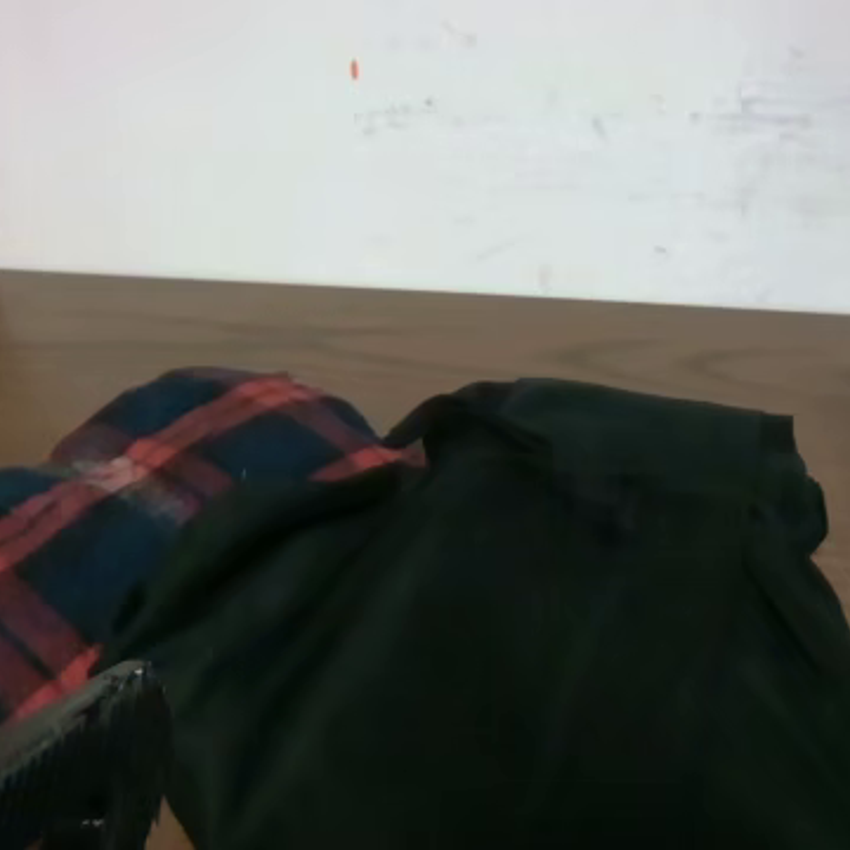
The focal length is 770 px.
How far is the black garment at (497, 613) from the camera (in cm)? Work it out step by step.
True size: about 25.6 cm
Opposite edges: (126, 613), (841, 613)
Size in the image = 841 - 126 = 715 px
Depth = focal length * true size / size in the image = 770 * 25.6 / 715 = 27.6 cm
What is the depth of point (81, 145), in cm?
59.0
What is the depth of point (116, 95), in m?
0.566
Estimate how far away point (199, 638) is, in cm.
25.2
